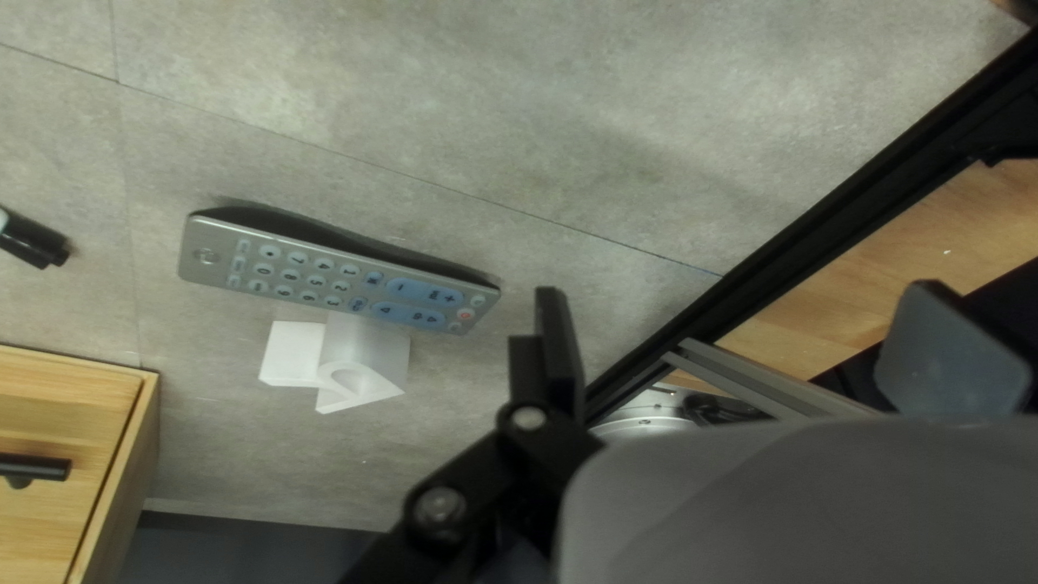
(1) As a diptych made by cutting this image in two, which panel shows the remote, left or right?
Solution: left
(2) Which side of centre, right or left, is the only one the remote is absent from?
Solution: right
